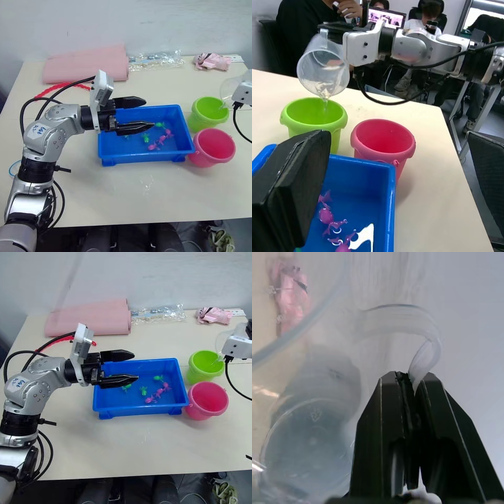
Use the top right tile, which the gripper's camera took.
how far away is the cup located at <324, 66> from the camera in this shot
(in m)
0.344 metres
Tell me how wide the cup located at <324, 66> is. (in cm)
8.0 centimetres
